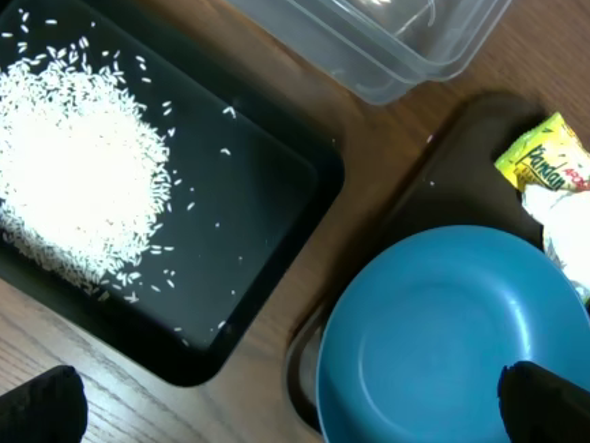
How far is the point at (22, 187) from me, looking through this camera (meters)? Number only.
0.30
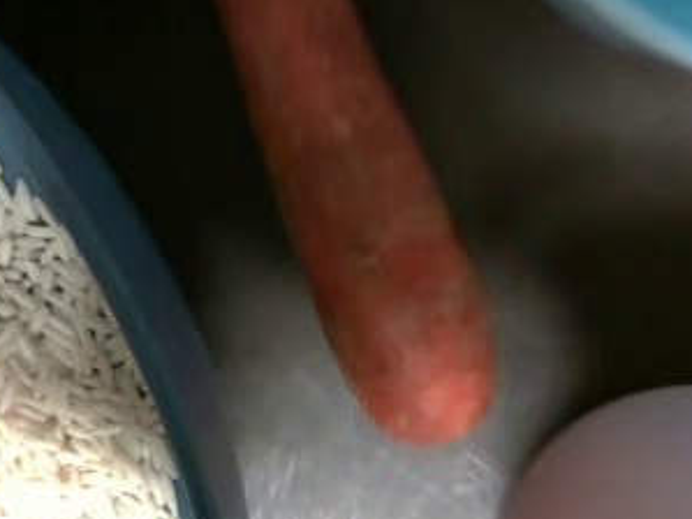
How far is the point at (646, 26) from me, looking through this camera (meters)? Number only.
0.13
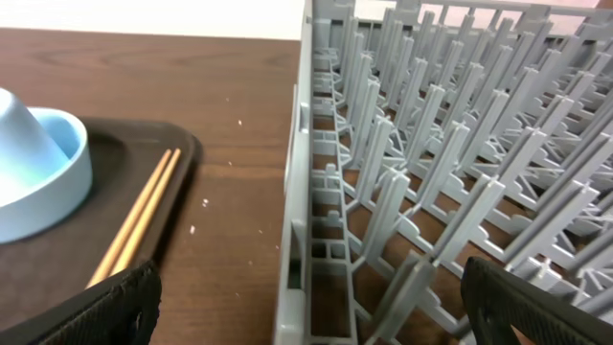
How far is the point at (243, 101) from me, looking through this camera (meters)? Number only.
0.39
